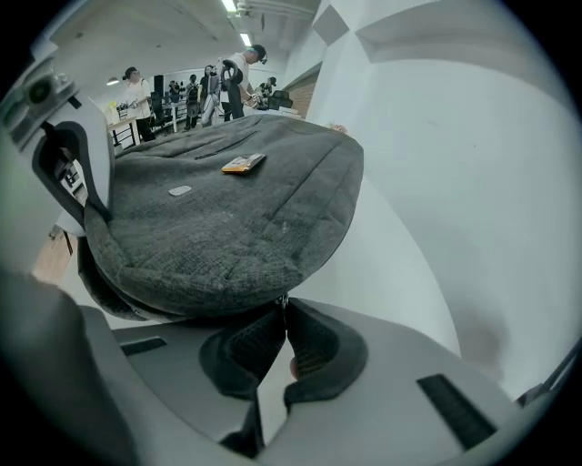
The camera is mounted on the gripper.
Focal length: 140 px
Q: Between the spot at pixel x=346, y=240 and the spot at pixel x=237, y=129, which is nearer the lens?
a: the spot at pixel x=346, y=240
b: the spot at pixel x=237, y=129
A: a
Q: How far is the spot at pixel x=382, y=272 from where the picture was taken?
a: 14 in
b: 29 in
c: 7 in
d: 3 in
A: c
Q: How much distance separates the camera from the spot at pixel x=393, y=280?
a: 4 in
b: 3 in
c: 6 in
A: c
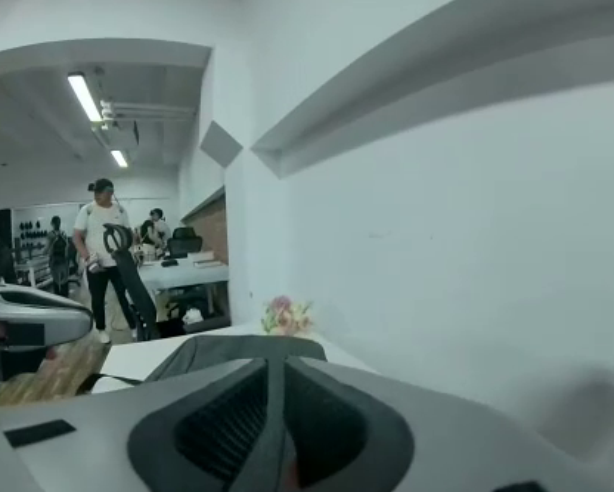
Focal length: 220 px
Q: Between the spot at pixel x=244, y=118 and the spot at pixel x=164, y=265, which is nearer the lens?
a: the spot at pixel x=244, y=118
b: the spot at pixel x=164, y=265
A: a
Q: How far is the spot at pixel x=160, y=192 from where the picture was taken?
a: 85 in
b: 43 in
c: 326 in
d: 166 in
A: d
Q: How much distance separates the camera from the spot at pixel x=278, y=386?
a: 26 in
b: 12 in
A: b
